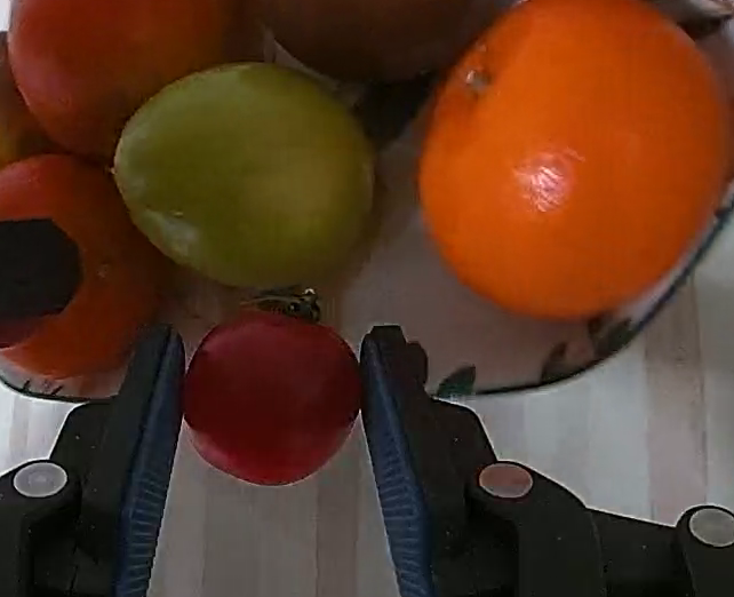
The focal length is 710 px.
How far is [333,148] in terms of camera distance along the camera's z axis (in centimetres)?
14.7

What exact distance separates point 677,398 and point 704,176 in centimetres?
5.9

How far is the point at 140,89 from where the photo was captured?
0.164m

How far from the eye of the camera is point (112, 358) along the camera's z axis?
0.191 metres

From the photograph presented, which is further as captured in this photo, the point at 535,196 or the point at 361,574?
the point at 361,574

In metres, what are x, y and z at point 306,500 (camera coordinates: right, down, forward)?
(-0.015, 0.055, 0.185)

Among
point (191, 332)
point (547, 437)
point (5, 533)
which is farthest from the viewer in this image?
point (191, 332)

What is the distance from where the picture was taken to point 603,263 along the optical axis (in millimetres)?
113

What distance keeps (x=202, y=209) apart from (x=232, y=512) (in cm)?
9.5

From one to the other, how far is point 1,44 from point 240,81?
11.6 cm

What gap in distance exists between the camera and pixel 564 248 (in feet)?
0.370

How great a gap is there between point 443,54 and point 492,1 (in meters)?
0.019

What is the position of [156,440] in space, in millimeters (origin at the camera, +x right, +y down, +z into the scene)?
(-28, 20, 94)

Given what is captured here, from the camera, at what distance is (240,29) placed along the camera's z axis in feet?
0.567

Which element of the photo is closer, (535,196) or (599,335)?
(535,196)

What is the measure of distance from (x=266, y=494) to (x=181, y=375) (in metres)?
0.089

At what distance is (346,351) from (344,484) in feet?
0.222

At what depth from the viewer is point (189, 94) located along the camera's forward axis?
0.481 feet

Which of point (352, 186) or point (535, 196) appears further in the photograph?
point (352, 186)

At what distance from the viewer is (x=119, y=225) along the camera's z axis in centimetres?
18.1

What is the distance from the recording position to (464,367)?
14.7cm

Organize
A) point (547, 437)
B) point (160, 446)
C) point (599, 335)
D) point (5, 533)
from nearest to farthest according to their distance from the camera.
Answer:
point (5, 533), point (160, 446), point (599, 335), point (547, 437)

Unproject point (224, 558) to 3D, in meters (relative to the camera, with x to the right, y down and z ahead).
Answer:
(-0.038, 0.076, 0.193)
